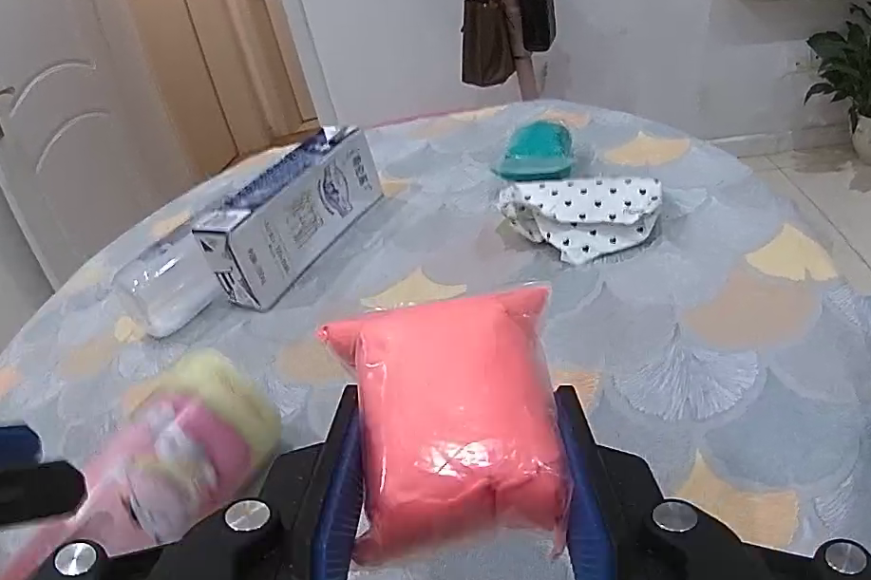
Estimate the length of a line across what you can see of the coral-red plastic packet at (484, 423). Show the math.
True span ≈ 3.6 cm
Edges: (363, 434), (554, 417)
Span in the image = √((554 - 363)² + (434 - 417)²) = 192 px
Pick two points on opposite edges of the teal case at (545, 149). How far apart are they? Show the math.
True span ≈ 4.4 cm
Edges: (503, 151), (573, 148)
Span in the image = √((573 - 503)² + (151 - 148)²) = 70 px
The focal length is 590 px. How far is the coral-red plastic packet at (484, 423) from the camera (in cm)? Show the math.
Distance from the camera = focal length × true span / span in the image = 590 × 3.6 / 192 = 11.1 cm
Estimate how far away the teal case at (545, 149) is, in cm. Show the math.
Distance from the camera = focal length × true span / span in the image = 590 × 4.4 / 70 = 37.1 cm
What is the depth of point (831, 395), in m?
0.189
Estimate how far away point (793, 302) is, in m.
0.232
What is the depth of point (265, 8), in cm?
317.6
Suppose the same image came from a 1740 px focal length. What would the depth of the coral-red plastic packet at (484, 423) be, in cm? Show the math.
Distance from the camera = focal length × true span / span in the image = 1740 × 3.6 / 192 = 32.6 cm
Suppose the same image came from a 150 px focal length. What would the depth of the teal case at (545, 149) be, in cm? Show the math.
Distance from the camera = focal length × true span / span in the image = 150 × 4.4 / 70 = 9.4 cm
